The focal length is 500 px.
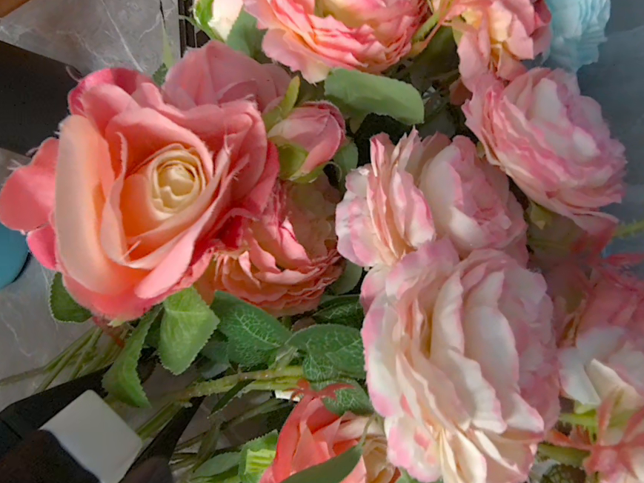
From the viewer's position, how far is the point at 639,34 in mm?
225

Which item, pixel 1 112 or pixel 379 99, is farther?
pixel 1 112

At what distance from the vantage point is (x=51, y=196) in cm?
17.5

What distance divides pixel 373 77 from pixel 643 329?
0.423 feet

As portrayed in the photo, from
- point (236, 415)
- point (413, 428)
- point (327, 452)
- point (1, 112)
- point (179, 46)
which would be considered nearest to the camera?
point (413, 428)

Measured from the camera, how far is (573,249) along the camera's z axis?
17.6 cm

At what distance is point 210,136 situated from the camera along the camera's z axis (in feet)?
0.556

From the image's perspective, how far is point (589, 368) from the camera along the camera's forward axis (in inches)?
5.95

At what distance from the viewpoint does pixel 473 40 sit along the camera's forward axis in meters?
0.172

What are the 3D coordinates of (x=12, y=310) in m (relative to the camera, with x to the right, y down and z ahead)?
(-0.303, 0.062, 0.586)

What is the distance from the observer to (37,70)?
20.75 inches

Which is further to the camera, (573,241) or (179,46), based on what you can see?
(179,46)

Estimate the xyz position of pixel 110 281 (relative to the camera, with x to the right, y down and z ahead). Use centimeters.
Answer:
(-5.8, 1.0, 15.9)

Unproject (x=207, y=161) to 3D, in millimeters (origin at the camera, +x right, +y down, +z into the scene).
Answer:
(-34, -24, 167)

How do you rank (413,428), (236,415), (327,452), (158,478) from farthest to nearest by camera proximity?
(236,415) → (327,452) → (413,428) → (158,478)

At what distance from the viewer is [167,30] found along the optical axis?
49.7 cm

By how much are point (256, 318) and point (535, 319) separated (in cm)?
10.4

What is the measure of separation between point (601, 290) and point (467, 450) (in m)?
0.080

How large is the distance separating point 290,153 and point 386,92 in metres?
0.041

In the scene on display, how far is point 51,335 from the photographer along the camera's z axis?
0.531 m

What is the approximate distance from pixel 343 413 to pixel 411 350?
0.259 feet

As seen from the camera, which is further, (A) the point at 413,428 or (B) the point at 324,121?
(B) the point at 324,121

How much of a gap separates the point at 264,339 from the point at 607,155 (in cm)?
14.4
